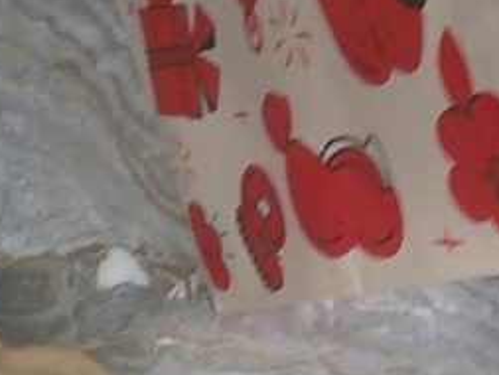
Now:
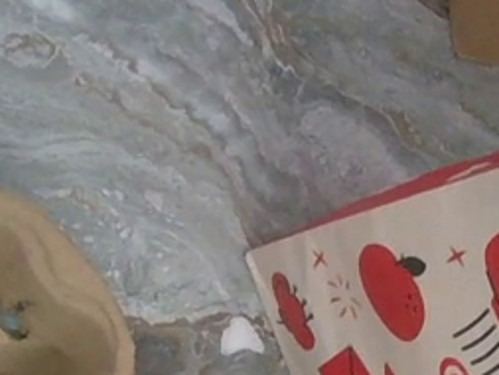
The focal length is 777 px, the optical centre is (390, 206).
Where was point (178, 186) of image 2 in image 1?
[41, 106]
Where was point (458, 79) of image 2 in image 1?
out of view
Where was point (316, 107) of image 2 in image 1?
hidden
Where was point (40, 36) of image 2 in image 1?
out of view
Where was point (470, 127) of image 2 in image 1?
hidden
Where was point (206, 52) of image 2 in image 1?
out of view
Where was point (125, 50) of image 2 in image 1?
out of view
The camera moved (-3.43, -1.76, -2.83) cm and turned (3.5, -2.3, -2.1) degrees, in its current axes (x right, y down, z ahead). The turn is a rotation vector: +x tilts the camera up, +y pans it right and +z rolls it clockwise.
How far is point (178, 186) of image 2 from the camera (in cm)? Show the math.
Same point in image 1: (41, 106)
Lens distortion: small
With the camera's turn undone = (41, 106) rotated by (-3.5, 2.3, 2.1) degrees = (83, 143)
Shift in x = 83 - 178 = -95 px
Pixels from centre = 83 - 390 = -307 px
Depth = (focal length · move right - pixels from centre · move ahead) / shift = (777 · (-3.43) - (-307) · (-2.83)) / (-95) = (-2665.11 - 868.81) / (-95) = -3533.92 / (-95) = 37.2 cm
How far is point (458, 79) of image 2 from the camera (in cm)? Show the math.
Same point in image 1: out of view, so can't triangulate
Depth by eye ≈ 47.4 cm
